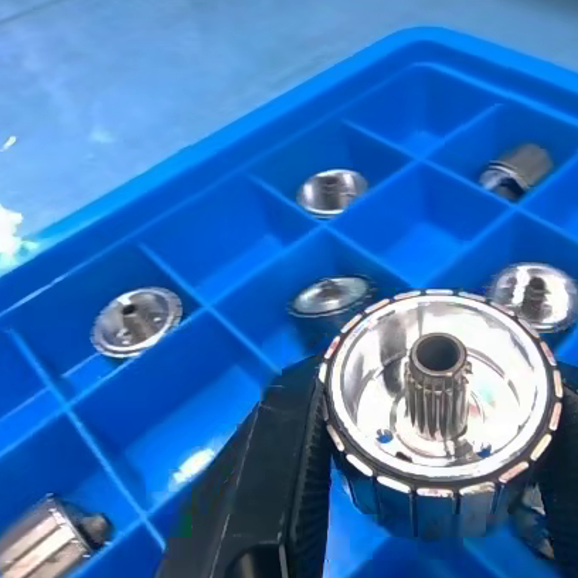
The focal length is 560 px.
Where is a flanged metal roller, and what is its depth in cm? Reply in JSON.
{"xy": [444, 387], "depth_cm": 8.0}
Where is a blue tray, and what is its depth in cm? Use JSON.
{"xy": [9, 387], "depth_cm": 19.7}
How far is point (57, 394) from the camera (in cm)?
17.2
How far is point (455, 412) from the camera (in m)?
0.081
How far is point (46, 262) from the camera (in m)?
0.190
